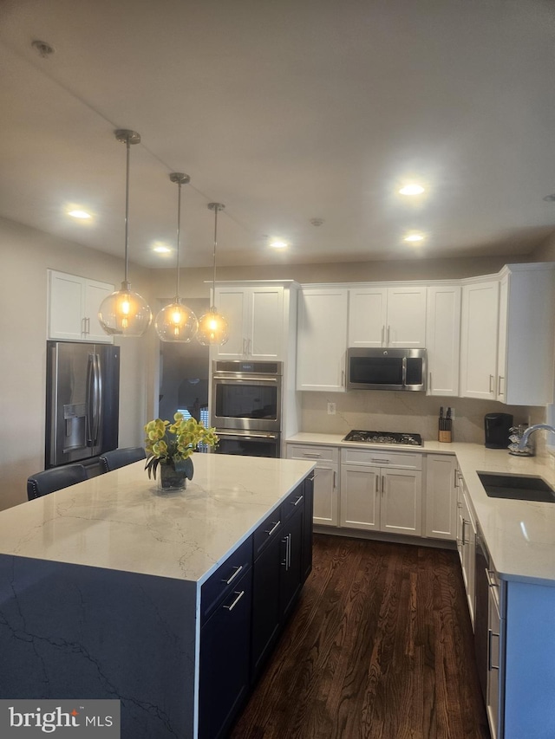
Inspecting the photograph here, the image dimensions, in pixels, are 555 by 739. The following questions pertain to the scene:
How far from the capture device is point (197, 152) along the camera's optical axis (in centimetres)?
230

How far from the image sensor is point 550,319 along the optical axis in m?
3.50

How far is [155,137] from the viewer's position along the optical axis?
215 cm

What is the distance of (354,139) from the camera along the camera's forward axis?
2125mm

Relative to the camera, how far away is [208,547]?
175cm

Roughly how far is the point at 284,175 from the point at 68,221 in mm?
1935

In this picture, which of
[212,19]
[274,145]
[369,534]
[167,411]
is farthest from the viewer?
[167,411]

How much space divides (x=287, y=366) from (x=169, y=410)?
2004 mm

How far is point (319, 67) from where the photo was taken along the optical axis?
1608mm

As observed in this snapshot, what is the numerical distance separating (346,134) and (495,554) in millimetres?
1869

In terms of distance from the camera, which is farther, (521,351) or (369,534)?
(369,534)

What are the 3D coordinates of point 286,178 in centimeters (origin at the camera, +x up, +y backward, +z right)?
(107, -260, 5)

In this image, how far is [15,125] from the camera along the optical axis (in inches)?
82.0

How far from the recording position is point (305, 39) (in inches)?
57.7

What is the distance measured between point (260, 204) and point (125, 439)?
3.21m

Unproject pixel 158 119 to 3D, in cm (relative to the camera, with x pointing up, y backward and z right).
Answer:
(107, -198, -51)

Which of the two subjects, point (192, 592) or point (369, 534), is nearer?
point (192, 592)

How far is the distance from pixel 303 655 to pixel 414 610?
0.91 meters

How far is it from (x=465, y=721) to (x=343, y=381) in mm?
2879

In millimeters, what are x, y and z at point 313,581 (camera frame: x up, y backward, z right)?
(-1581, -3449, 268)

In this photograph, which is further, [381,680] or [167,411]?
[167,411]

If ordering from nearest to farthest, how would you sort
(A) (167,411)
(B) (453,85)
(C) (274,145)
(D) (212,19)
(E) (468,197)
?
(D) (212,19) < (B) (453,85) < (C) (274,145) < (E) (468,197) < (A) (167,411)

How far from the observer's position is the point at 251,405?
447 cm
